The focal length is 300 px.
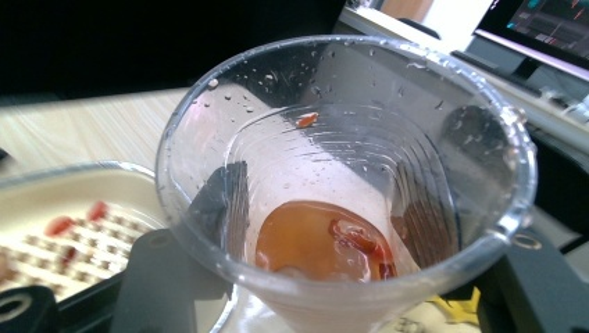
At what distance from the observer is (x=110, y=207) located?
8.37 inches

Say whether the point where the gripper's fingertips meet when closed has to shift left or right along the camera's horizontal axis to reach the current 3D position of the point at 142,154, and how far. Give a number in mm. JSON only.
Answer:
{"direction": "left", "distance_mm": 213}

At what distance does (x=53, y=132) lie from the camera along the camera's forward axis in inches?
15.41

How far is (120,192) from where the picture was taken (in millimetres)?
213

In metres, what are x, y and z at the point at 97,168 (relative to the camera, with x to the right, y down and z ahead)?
(-0.135, 0.002, 0.207)

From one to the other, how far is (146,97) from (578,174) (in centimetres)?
95.2

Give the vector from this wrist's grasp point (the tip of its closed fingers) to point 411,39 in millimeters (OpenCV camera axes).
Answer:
(607, -669, 1458)

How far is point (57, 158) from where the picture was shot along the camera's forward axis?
1.185 feet

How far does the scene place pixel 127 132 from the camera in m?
0.43

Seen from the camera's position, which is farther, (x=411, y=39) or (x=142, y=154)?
(x=411, y=39)

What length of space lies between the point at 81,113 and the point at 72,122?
25 mm

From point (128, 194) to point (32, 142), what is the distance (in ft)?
0.86

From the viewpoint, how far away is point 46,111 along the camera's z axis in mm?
417

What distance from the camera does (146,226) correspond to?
0.21 m

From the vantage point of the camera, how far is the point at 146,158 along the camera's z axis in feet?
1.32

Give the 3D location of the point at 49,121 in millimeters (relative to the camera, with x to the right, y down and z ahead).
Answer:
(-329, -60, 403)

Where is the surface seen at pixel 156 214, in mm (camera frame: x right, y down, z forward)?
(-98, 34, 215)

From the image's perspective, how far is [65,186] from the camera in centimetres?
19.9

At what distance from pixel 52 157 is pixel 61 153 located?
0.01 metres

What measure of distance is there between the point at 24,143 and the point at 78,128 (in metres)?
0.06

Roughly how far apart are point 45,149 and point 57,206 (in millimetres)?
228
